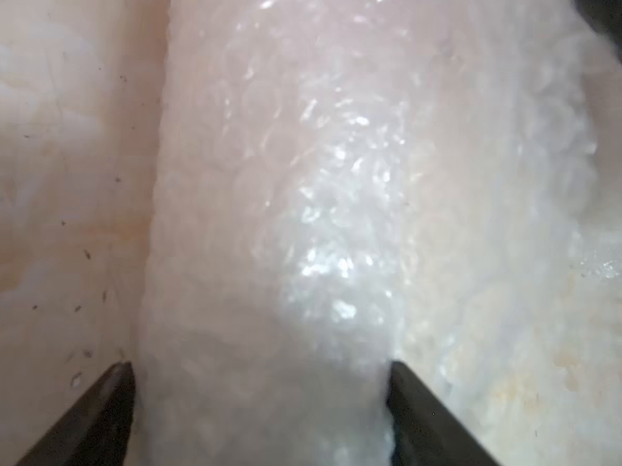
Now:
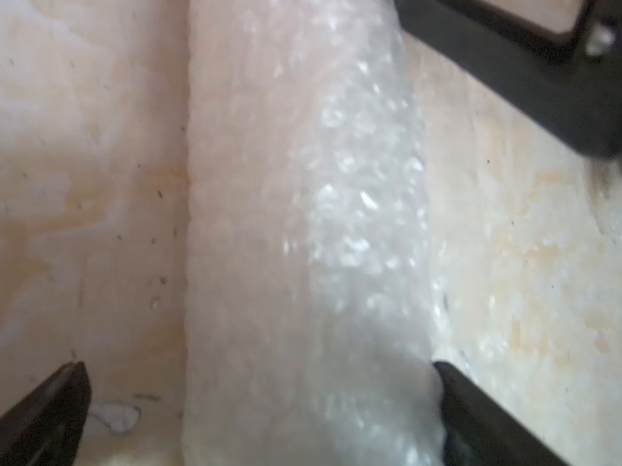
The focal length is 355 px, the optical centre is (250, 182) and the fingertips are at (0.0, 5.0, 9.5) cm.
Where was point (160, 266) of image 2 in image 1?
[84, 336]
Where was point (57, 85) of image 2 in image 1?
out of view
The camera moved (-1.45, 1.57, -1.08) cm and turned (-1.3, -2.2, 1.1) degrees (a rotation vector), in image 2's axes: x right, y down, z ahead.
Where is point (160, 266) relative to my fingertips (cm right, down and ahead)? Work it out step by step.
Match in image 1: (84, 336)
Lens distortion: small
Corrected for the turn = (84, 336) rotated by (1.3, 2.2, -1.1) degrees = (105, 327)
Shift in y = 327 − 266 = 61 px
Pixels from centre = 327 − 182 = 145 px
Depth = (focal length × move down − pixels from centre × move ahead) ÷ shift = (355 × 1.57 − 145 × (-1.08)) ÷ 61 = (557.35 − (-156.6)) ÷ 61 = 713.95 ÷ 61 = 11.7 cm
Right of the camera ≈ -3.0 cm
Down from the camera ≈ 2.6 cm
From the fingertips = (right, down, depth) − fingertips = (-3.0, 2.6, 11.7) − (0.0, 5.0, 9.5) = (-3.0, -2.4, 2.2) cm
Between the fingers? no
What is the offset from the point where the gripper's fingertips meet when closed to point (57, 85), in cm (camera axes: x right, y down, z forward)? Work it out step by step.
Match in image 1: out of view, so can't triangulate
Estimated depth ≈ 11.1 cm
Right of the camera ≈ -6.1 cm
Down from the camera ≈ -2.8 cm
From the fingertips = (right, down, depth) − fingertips = (-6.1, -2.8, 11.1) − (0.0, 5.0, 9.5) = (-6.1, -7.8, 1.6) cm
Between the fingers? no
